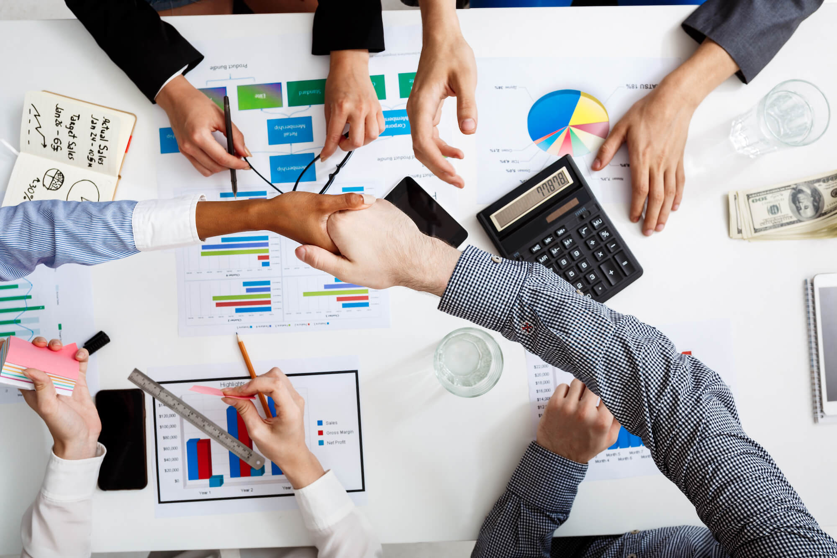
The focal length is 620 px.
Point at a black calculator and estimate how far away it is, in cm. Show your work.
Position in the image: (562, 232)
Edges: (509, 194), (632, 281)
Apparent size = sqrt((632 - 509)^2 + (281 - 194)^2) = 151 px
Physical size ≈ 18.7 cm
Depth = focal length * physical size / apparent size = 620 * 18.7 / 151 = 76.8 cm
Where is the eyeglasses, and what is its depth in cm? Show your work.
Position in the image: (304, 171)
Edges: (259, 178), (345, 164)
Apparent size = sqrt((345 - 259)^2 + (178 - 164)^2) = 87 px
Physical size ≈ 10.7 cm
Depth = focal length * physical size / apparent size = 620 * 10.7 / 87 = 76.3 cm
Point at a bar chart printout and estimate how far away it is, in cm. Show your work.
Position in the image: (225, 471)
Edges: (156, 464), (359, 409)
Apparent size = sqrt((359 - 156)^2 + (464 - 409)^2) = 210 px
Physical size ≈ 26.0 cm
Depth = focal length * physical size / apparent size = 620 * 26.0 / 210 = 76.8 cm
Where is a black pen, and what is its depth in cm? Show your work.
Position in the image: (230, 143)
Edges: (225, 95), (235, 197)
Apparent size = sqrt((235 - 225)^2 + (197 - 95)^2) = 102 px
Physical size ≈ 12.1 cm
Depth = focal length * physical size / apparent size = 620 * 12.1 / 102 = 73.5 cm
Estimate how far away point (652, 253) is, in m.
0.778
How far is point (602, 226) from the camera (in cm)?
76.3
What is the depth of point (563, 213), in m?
0.762
